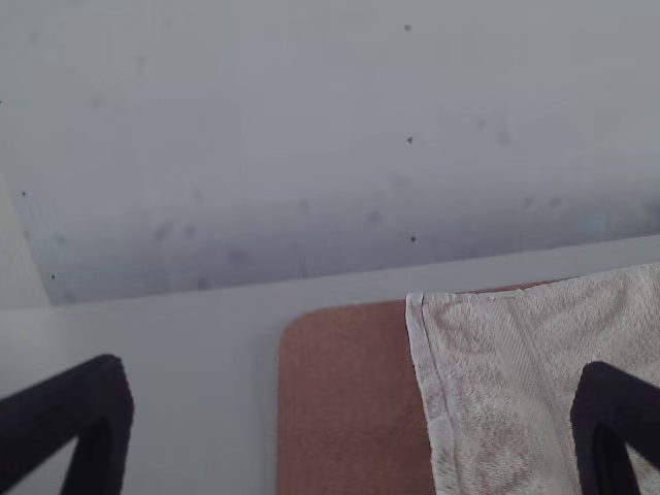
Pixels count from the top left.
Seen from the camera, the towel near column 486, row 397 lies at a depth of 35.8 centimetres.
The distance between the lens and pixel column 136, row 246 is 77.6 centimetres.
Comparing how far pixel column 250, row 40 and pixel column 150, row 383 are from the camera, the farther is pixel column 250, row 40.
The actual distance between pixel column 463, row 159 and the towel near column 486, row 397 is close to 45.4 centimetres.
